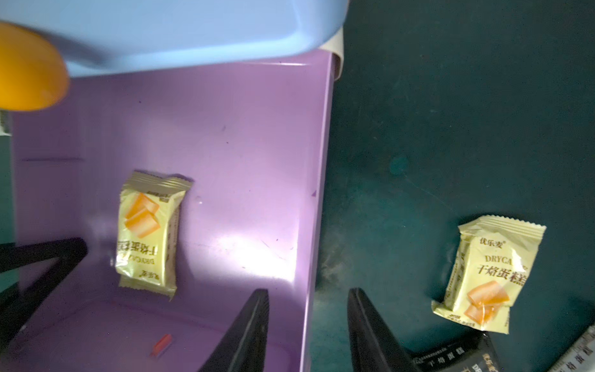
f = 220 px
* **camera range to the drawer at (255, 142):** 0.166 m
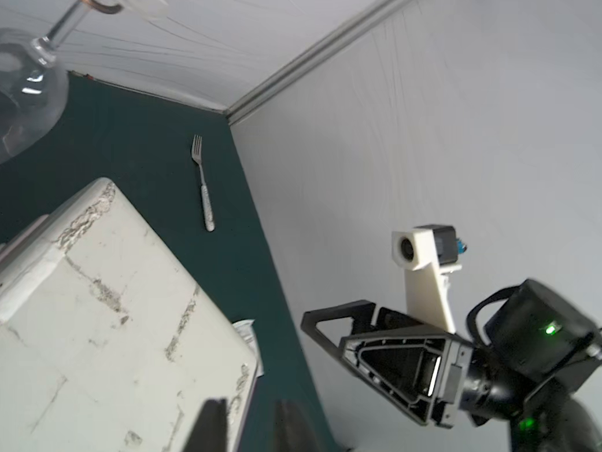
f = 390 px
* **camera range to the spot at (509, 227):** 0.689 m
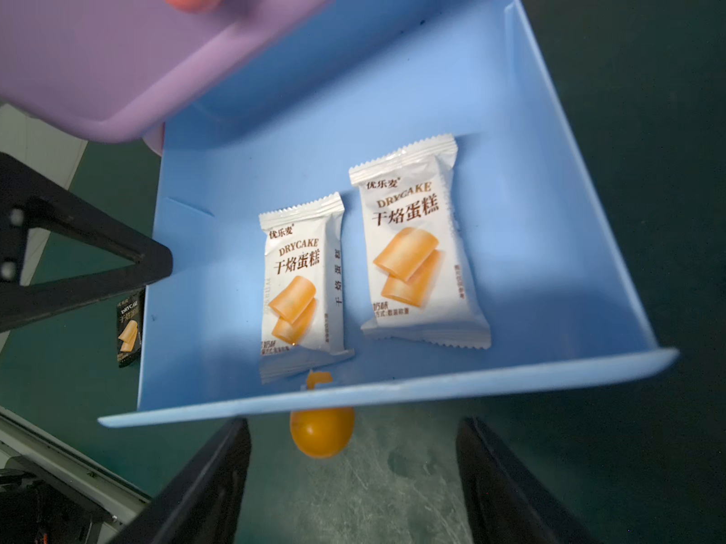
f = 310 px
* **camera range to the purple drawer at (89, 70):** 0.111 m
